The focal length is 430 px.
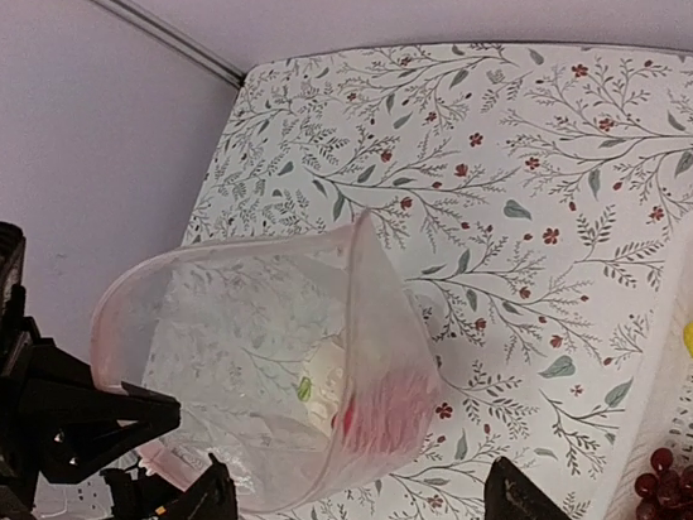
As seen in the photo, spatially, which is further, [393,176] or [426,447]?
[393,176]

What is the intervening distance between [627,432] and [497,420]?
159mm

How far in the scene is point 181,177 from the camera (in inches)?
30.71

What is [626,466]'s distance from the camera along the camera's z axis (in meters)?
0.216

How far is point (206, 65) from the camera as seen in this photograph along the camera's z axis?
0.753 m

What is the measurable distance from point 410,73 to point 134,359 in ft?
1.598

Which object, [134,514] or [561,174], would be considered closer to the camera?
[561,174]

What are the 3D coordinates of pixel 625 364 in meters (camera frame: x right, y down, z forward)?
(0.242, 0.090, 0.313)

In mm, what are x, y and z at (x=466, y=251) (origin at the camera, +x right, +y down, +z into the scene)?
(123, -8, 431)

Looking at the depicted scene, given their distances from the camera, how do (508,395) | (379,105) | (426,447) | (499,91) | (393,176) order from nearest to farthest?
(508,395), (426,447), (499,91), (393,176), (379,105)

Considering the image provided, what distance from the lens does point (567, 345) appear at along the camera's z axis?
0.349 metres

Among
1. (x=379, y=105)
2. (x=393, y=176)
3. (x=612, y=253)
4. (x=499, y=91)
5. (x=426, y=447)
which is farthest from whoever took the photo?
(x=379, y=105)

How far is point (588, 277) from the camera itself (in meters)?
0.351

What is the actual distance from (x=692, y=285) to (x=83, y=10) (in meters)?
0.887

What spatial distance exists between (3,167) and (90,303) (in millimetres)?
288

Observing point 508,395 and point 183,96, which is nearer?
point 508,395

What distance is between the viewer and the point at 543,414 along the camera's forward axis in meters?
0.345

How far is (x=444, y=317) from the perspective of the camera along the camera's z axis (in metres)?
0.428

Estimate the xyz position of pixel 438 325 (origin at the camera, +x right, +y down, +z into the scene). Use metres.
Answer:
(0.094, 0.066, 0.430)

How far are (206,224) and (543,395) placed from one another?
1.940ft

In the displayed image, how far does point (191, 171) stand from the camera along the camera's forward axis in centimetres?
79.6

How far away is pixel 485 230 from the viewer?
424 mm

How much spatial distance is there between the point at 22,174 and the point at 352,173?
53.0 centimetres
